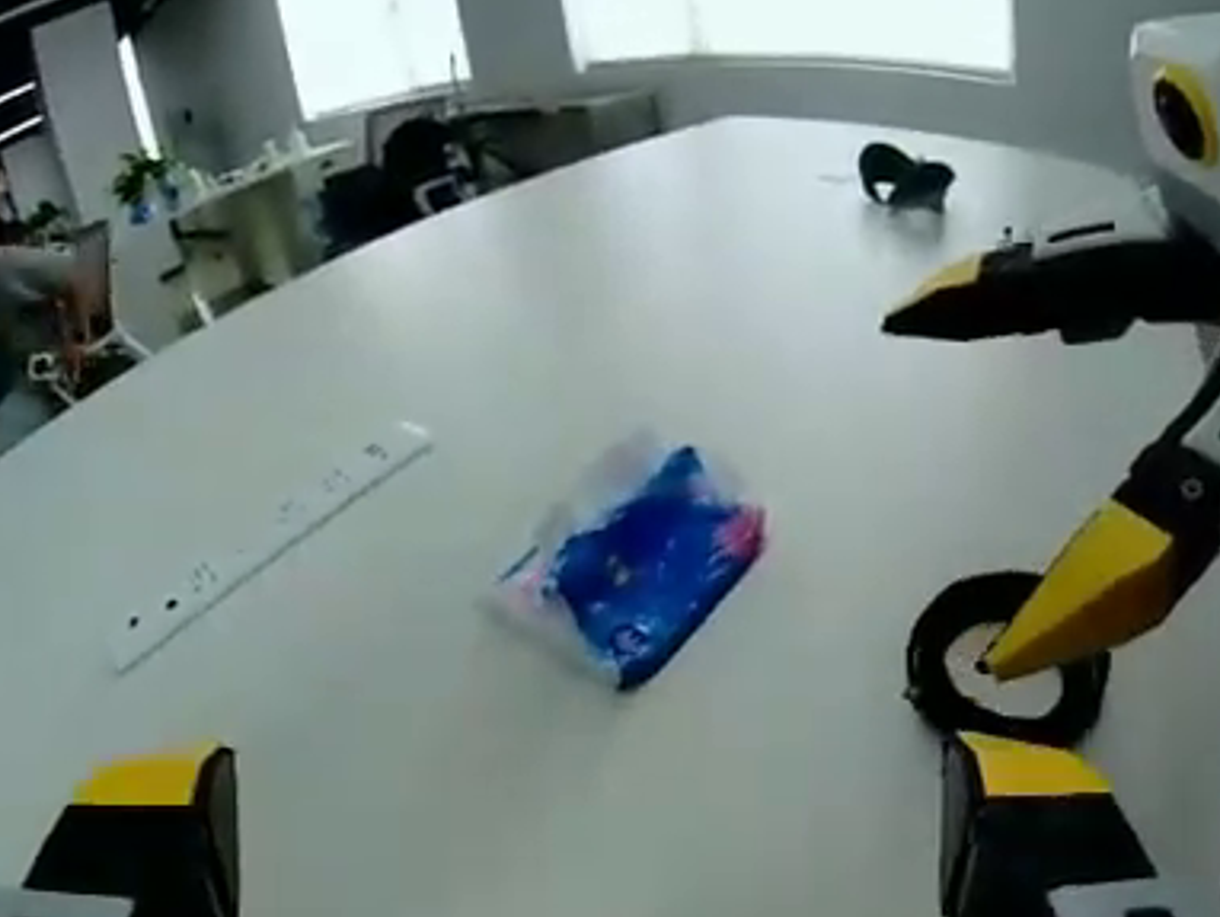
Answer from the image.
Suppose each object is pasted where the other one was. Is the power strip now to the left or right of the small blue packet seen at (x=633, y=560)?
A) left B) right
B
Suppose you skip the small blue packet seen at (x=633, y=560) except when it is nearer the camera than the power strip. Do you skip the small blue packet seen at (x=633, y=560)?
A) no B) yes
A
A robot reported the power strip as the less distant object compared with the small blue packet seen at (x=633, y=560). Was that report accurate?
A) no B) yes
A
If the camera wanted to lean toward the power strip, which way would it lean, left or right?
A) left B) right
A
